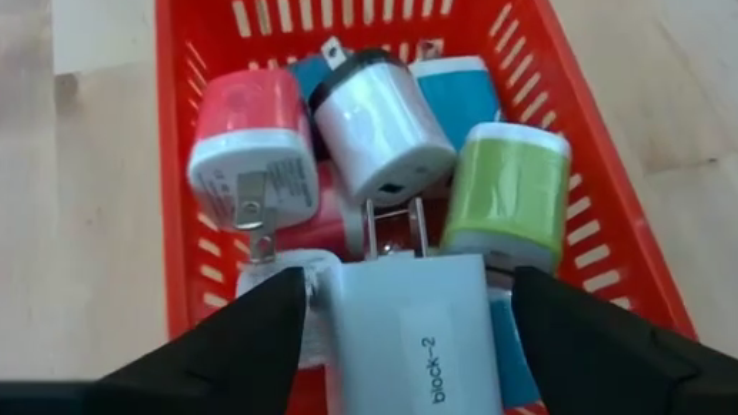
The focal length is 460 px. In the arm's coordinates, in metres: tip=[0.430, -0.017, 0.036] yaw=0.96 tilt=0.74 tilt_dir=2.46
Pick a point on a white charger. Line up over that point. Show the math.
White charger: at (413, 341)
Where the gripper would land: (413, 283)
Error right in the picture ≈ -0.003 m
Error up in the picture ≈ -0.015 m
Picture right, in the arm's axes = (cos(yaw), sin(yaw)) = (cos(0.96), sin(0.96)) = (0.574, 0.819)
Picture up, in the arm's axes = (-sin(yaw), cos(yaw)) = (-0.819, 0.574)
Move = error right × picture right + error up × picture up = -0.003 × (0.574, 0.819) + (-0.015) × (-0.819, 0.574) = (0.011, -0.011) m
Goal = tip + move = (0.430, -0.017) + (0.011, -0.011) = (0.441, -0.028) m
Length of the move = √(0.011² + (-0.011)²) = 0.016 m
Lined up before moving (within 0.02 m)? 0.016 < 0.02, so yes
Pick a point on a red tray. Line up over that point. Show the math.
Red tray: at (177, 129)
Where the gripper would land: (413, 283)
Error right in the picture ≈ -0.057 m
Error up in the picture ≈ 0.034 m
Picture right, in the arm's axes = (cos(yaw), sin(yaw)) = (cos(0.96), sin(0.96)) = (0.574, 0.819)
Picture up, in the arm's axes = (-sin(yaw), cos(yaw)) = (-0.819, 0.574)
Move = error right × picture right + error up × picture up = -0.057 × (0.574, 0.819) + 0.034 × (-0.819, 0.574) = (-0.061, -0.027) m
Goal = tip + move = (0.430, -0.017) + (-0.061, -0.027) = (0.369, -0.044) m
Length of the move = √((-0.061)² + (-0.027)²) = 0.067 m
Lined up before moving (within 0.02 m)? 0.067 ≥ 0.02, so no
